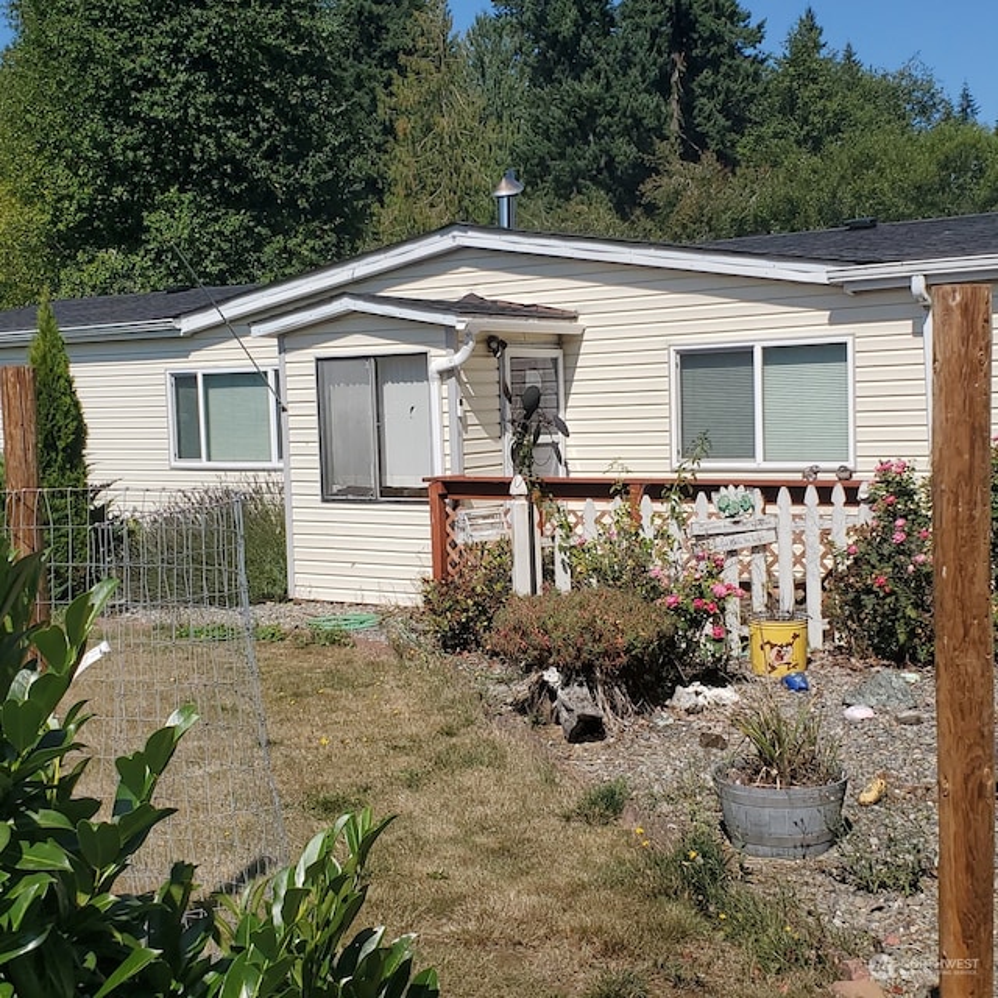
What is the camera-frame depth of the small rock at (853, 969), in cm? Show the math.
Opposite edges: (839, 976), (871, 976)
Physical size across the view ≈ 10.1 cm
Size in the image = 871 − 839 = 32 px
Focal length ≈ 1290 px
Depth = focal length × physical size / size in the image = 1290 × 10.1 / 32 = 407.2 cm
